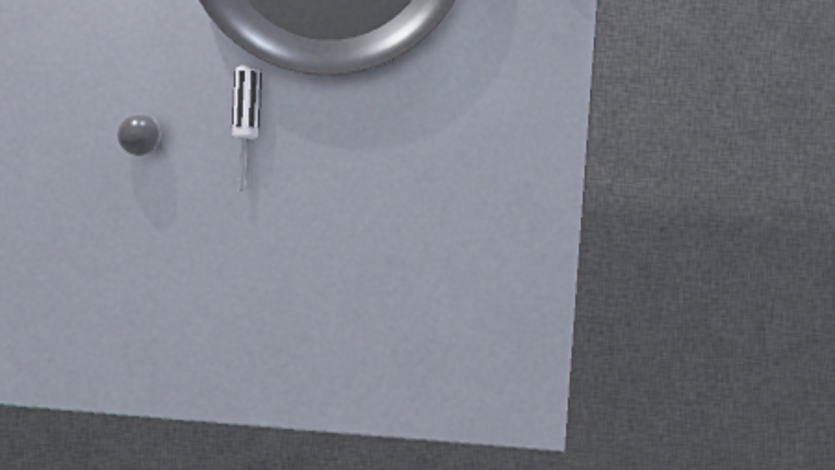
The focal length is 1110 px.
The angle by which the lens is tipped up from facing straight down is 1 deg.
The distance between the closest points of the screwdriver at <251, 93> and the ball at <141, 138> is 6.7cm.
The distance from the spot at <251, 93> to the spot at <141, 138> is 10.8cm.
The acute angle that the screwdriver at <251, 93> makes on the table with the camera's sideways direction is 88 deg.
